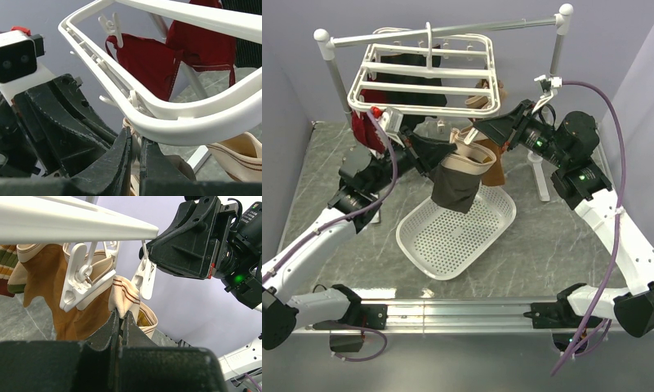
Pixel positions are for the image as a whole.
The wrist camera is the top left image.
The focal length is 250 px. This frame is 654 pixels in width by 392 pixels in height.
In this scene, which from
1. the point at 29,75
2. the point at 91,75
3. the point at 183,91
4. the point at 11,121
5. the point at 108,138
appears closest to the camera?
the point at 108,138

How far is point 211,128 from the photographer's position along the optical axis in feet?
0.33

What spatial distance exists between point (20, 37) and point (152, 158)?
0.21 meters

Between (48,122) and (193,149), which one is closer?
(48,122)

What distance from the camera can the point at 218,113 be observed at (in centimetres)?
10.3

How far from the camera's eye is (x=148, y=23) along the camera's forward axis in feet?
2.63

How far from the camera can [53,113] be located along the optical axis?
0.24 metres

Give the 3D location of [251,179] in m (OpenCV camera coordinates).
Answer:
(0.077, 0.052, 0.154)

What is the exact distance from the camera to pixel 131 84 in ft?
0.50

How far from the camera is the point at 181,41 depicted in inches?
16.15

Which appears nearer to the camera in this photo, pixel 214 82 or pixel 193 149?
pixel 193 149

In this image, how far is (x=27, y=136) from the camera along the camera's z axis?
0.26m

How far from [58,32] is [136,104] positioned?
635 millimetres

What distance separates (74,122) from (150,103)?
125 millimetres

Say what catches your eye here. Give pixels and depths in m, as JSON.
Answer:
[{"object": "frame bar", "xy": [212, 120], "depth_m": 0.101}]

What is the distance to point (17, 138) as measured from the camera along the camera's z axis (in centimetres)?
32.8

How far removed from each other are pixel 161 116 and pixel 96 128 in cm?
12.2

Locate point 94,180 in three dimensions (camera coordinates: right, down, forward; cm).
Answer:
(-1.1, 2.5, 7.4)
